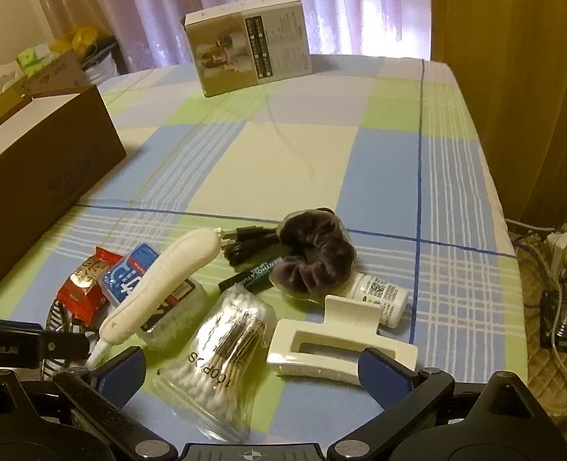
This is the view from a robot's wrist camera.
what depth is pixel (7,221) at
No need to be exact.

Around 29 cm.

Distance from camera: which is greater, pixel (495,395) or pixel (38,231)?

Pixel (38,231), it's more distant.

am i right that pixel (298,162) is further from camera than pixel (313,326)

Yes.

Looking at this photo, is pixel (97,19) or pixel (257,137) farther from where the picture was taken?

Pixel (97,19) is further.

